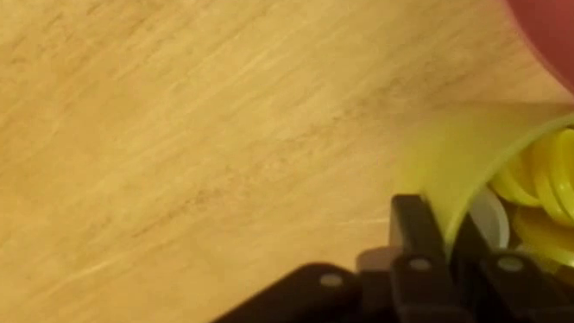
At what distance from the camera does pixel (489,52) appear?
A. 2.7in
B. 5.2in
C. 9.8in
C
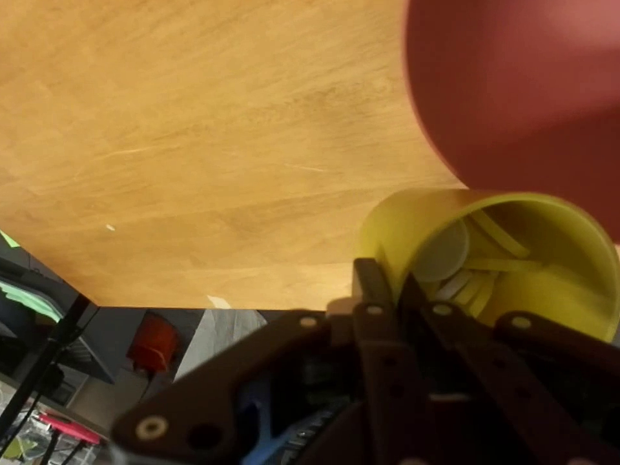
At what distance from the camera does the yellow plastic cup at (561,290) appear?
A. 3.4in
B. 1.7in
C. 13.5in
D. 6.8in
D
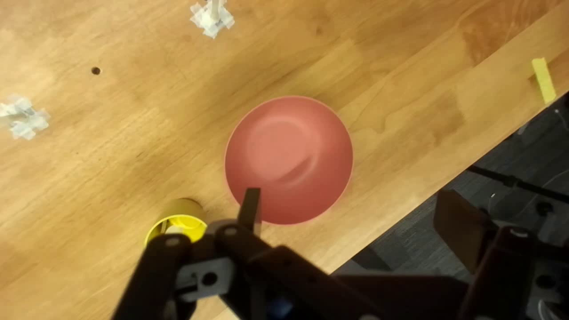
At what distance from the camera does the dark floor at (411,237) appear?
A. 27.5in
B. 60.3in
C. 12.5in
B
